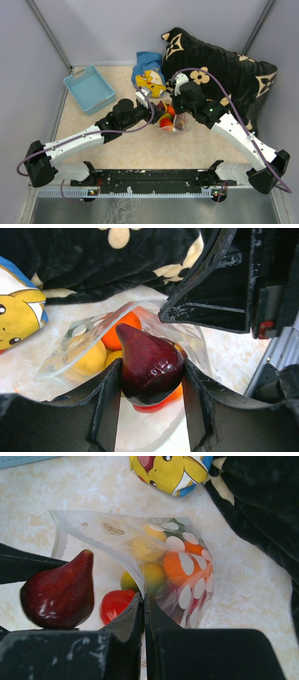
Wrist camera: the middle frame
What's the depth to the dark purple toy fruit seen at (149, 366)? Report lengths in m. 0.116 m.
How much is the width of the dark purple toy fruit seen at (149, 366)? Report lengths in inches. 1.7 in.
